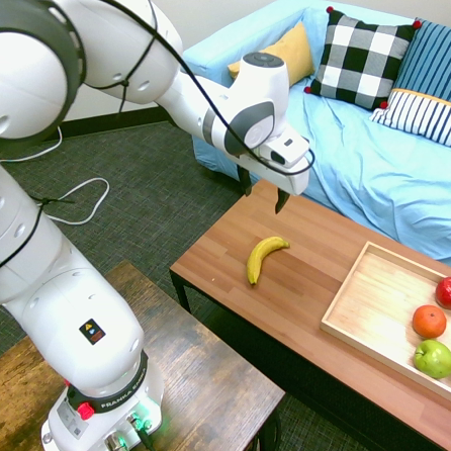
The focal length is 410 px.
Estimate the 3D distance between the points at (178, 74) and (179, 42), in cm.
3.3
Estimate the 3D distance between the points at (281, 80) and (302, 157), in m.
0.161
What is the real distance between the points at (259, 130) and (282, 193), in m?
0.220
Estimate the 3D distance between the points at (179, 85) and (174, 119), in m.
0.240
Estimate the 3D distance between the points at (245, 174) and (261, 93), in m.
0.273
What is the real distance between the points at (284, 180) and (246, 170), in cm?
11.7
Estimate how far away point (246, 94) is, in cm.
64.7
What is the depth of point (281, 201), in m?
0.874
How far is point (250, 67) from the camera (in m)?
0.657
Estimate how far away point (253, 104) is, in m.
0.647
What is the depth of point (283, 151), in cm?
74.5
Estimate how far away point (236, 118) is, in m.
0.633
